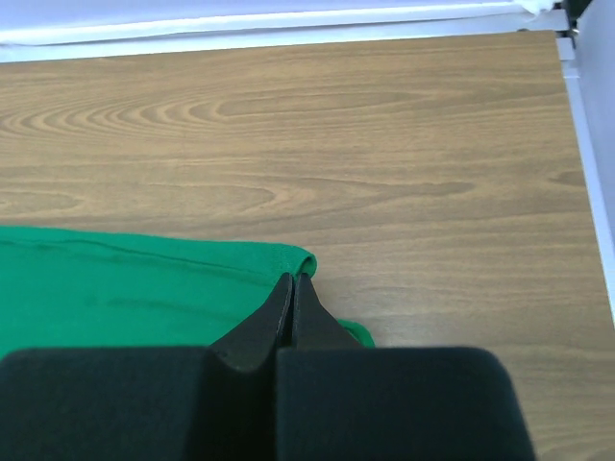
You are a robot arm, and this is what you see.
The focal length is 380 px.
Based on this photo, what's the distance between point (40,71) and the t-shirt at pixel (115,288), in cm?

I'd say 22.5 centimetres.

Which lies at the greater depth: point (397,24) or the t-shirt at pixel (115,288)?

It's point (397,24).

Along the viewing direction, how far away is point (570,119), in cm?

I'd say 26.2 centimetres.

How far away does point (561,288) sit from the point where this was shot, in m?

Somewhere near 0.228 metres.

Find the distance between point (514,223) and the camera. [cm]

It's about 24.4 centimetres away.

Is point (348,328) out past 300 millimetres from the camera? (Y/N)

N.

